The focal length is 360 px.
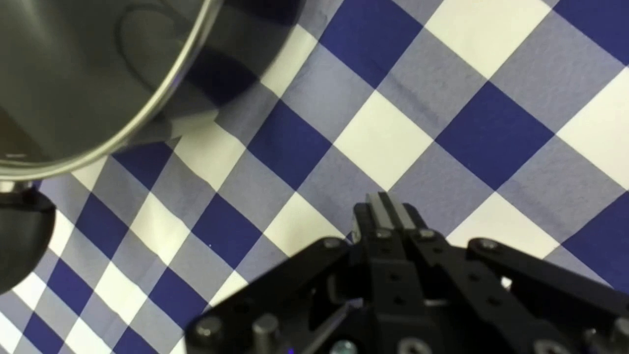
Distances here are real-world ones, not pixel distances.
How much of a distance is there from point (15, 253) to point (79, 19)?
0.534ft

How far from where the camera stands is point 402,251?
0.116 metres

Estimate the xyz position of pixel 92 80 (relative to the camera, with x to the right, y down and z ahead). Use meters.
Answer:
(-0.149, -0.065, 0.242)

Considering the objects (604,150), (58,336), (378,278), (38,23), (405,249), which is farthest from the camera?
(58,336)

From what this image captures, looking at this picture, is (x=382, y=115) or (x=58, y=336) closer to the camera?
(x=382, y=115)

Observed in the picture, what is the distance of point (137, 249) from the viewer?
288 mm

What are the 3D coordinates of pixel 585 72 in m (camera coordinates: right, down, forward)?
(0.129, -0.050, 0.172)

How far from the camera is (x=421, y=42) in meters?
0.190

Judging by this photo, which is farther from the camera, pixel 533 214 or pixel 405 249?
pixel 533 214

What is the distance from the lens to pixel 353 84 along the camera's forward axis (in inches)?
8.10

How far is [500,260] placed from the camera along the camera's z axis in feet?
0.371

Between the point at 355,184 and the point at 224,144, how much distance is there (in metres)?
0.091

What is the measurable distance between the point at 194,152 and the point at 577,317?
0.223 metres

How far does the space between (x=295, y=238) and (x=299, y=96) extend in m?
0.093

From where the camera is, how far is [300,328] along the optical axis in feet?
0.336

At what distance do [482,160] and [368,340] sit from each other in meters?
0.143

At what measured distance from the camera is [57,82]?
23.4cm

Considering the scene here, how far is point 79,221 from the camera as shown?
0.984 feet

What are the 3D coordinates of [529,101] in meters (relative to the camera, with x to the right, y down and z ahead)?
(0.108, -0.038, 0.181)

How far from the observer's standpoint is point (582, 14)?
6.57 inches

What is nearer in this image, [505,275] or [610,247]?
[505,275]

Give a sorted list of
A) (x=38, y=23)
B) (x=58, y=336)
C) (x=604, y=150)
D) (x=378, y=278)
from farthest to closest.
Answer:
1. (x=58, y=336)
2. (x=38, y=23)
3. (x=604, y=150)
4. (x=378, y=278)
